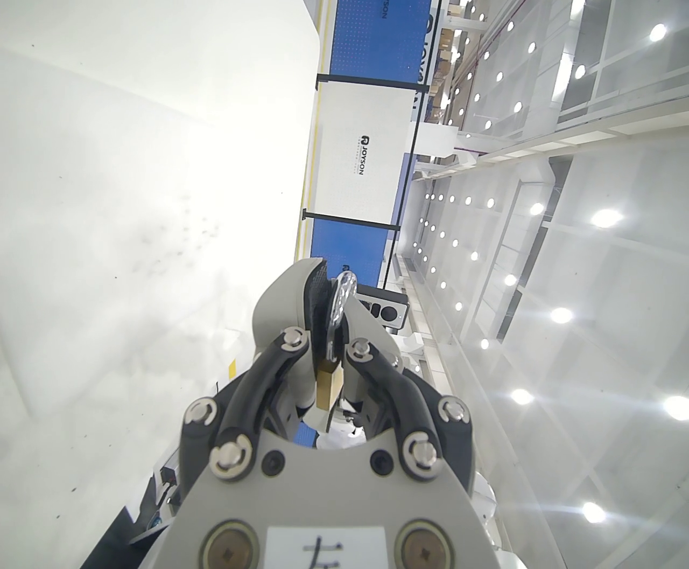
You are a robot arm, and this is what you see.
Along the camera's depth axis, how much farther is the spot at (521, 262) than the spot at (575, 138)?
194 cm
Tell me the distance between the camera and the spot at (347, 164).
282 cm
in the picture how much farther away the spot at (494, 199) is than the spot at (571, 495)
403 cm
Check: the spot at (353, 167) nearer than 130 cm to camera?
nope
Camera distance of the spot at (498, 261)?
859 cm
